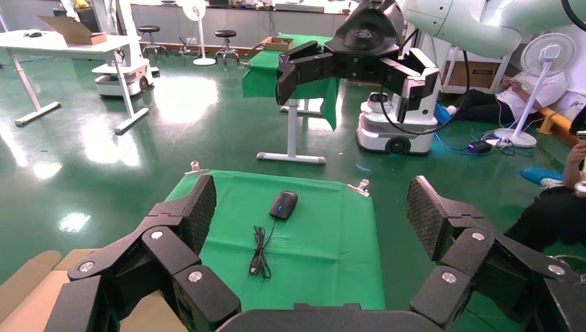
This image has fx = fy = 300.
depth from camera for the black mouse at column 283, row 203 ~80.5cm
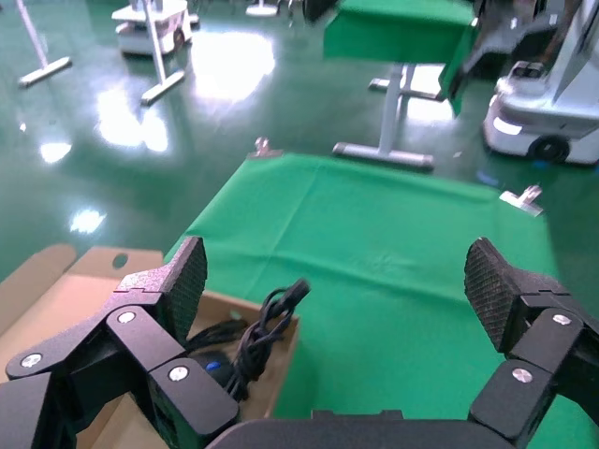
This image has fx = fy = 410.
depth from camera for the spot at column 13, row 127 ~230.9cm
